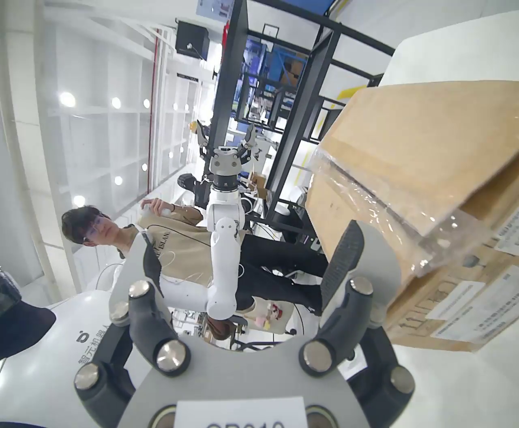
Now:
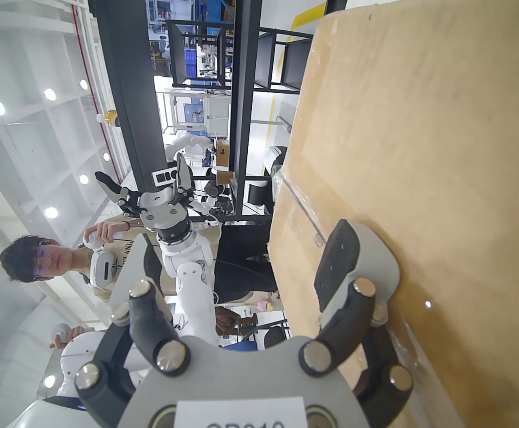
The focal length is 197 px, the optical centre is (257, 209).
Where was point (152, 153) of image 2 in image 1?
hidden
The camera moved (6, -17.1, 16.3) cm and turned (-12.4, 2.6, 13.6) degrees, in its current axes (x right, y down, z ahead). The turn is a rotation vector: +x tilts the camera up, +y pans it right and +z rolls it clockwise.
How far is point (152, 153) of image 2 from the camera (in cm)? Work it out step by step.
Match in image 1: hidden, so can't triangulate
Depth by eye ≈ 65.6 cm
